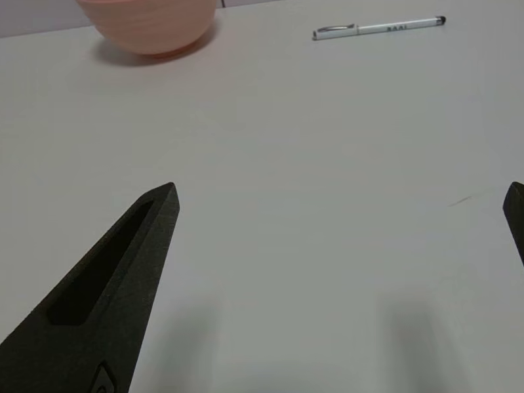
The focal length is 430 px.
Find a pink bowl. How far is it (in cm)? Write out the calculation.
Location: (149, 12)
Endpoints: (86, 15), (214, 15)
Span in pixels = 214 - 86 = 128 px
True span ≈ 12.9 cm
Depth = focal length * true span / span in pixels = 430 * 12.9 / 128 = 43.3 cm
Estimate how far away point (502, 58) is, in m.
0.395
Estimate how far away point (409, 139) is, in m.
0.318
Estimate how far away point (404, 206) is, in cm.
26.8
